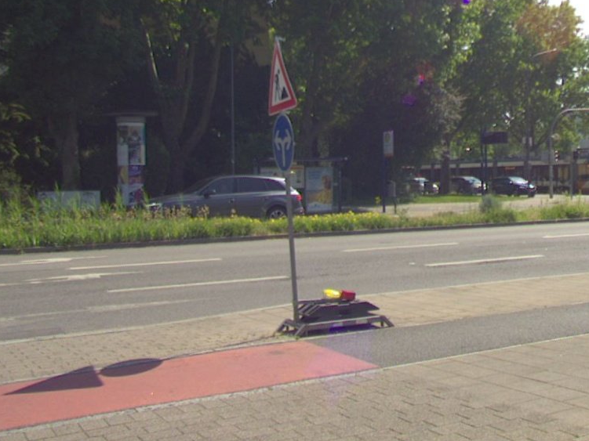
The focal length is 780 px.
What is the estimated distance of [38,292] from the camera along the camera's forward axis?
11936 mm

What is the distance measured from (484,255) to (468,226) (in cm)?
691

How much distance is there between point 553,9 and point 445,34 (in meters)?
25.0

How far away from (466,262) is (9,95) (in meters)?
30.3

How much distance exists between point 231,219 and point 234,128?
24630mm

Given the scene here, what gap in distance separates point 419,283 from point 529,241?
7.65 m

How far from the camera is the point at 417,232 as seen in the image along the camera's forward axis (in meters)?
20.9

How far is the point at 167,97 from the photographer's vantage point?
38.1 metres

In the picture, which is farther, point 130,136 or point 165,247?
point 130,136

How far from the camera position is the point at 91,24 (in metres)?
30.5

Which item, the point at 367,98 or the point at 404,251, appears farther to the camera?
the point at 367,98

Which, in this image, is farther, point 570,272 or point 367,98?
point 367,98

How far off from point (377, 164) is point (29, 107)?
60.2 ft

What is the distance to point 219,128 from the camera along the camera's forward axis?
4402 centimetres

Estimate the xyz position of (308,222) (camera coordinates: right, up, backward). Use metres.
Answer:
(0.39, -0.03, -20.84)

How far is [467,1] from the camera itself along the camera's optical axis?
3909cm

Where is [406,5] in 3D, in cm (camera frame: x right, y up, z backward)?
(542, 1007, -3675)

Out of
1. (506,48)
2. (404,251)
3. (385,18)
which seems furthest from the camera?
(506,48)

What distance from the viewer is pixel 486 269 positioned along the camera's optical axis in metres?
13.6

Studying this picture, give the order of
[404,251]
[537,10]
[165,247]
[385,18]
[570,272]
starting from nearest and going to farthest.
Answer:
[570,272]
[404,251]
[165,247]
[385,18]
[537,10]

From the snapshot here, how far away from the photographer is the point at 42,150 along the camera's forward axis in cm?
3844

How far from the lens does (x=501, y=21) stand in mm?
52489

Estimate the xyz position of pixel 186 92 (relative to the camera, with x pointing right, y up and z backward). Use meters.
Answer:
(-5.20, 6.07, -38.34)
